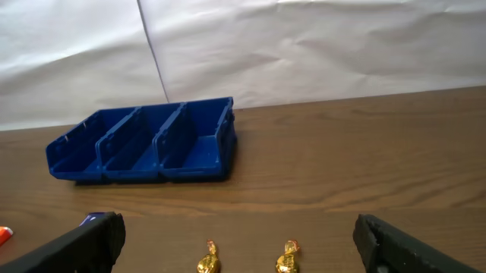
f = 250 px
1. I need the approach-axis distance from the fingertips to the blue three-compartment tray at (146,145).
approximately 14.1 in
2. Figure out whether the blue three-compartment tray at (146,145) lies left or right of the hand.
left
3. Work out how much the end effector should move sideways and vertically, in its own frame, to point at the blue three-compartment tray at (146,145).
left: 7.9 in, down: 6.9 in
